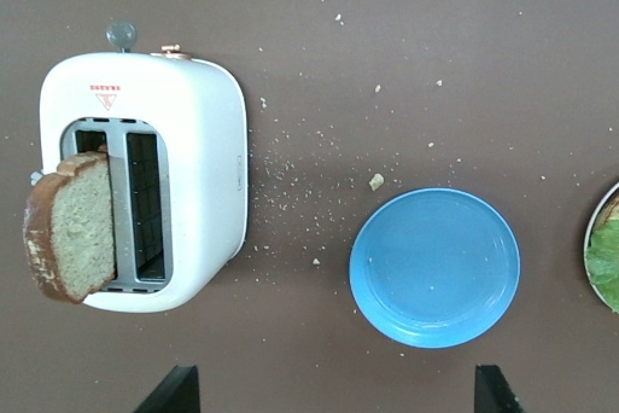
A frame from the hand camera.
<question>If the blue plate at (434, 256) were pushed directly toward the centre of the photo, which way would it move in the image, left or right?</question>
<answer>left</answer>
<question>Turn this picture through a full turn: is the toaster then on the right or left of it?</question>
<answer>left</answer>
